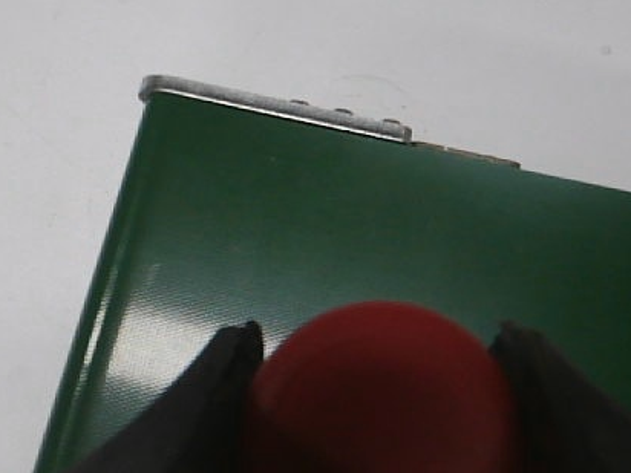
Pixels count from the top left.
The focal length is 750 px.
(1) In this image, which is closer: the surface at [452, 268] or the surface at [308, 26]?
Solution: Should be the surface at [452, 268].
(2) Let me check the distance from the surface at [544, 305] to the surface at [121, 444]. I need it in metres.
Solution: Roughly 0.147 metres in a straight line.
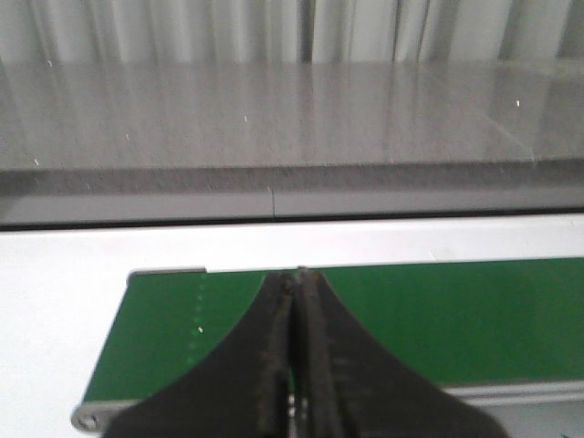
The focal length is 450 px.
(3) In this image, which is closer: the surface at [85, 15] or the surface at [421, 265]?
Solution: Should be the surface at [421, 265].
(4) Let me check the distance from the surface at [356, 58] to the surface at [416, 55]. I need it in metres.
Solution: Roughly 0.163 metres in a straight line.
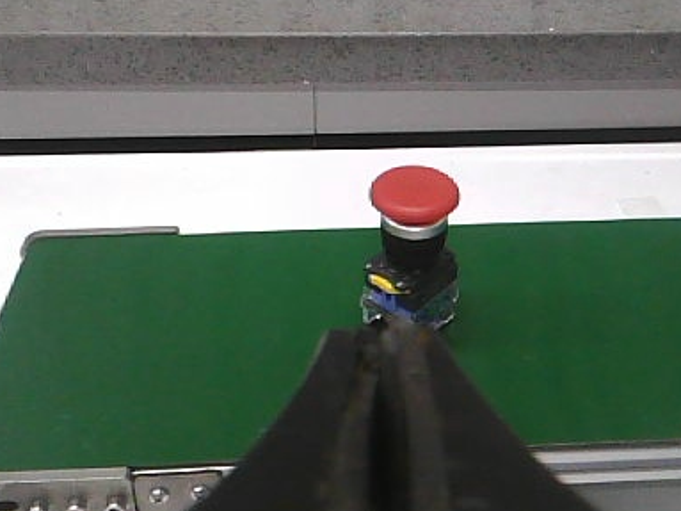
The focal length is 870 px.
(5) In this image, which is closer: the surface at [445, 203] or the surface at [472, 433]?
Solution: Should be the surface at [472, 433].
(6) Let me check the distance from the surface at [8, 266] to the surface at [630, 392]. I need it in metres.
Solution: Roughly 0.378 metres in a straight line.
